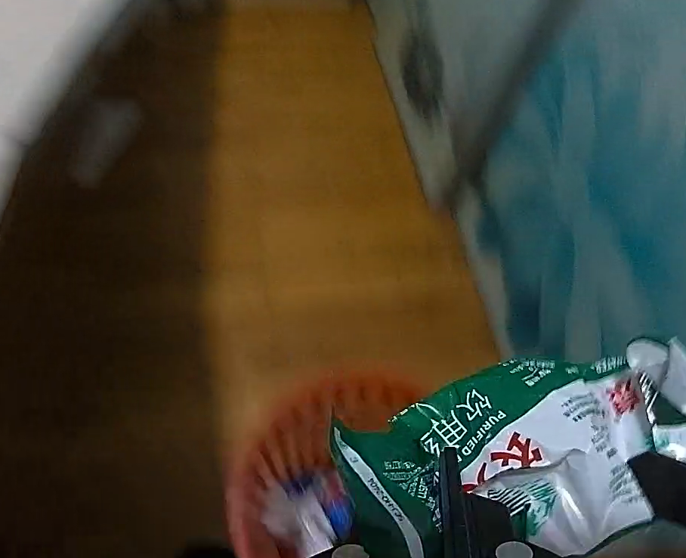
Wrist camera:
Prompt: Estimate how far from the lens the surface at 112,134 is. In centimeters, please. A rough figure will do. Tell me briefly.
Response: Looking through the camera, the surface at 112,134 is about 94cm away.

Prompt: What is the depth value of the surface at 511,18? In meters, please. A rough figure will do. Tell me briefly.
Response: The surface at 511,18 has a depth from the camera of 0.65m.

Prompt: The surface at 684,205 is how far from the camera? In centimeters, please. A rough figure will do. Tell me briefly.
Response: Relative to the camera, the surface at 684,205 sits at a depth of 41cm.

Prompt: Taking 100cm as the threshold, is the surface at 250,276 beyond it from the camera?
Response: no

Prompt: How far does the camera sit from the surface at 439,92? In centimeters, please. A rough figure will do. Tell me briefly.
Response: The z-distance from the camera to the surface at 439,92 is 90cm.

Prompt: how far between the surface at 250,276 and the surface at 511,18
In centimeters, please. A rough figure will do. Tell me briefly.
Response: The actual distance between the surface at 250,276 and the surface at 511,18 is close to 62cm.

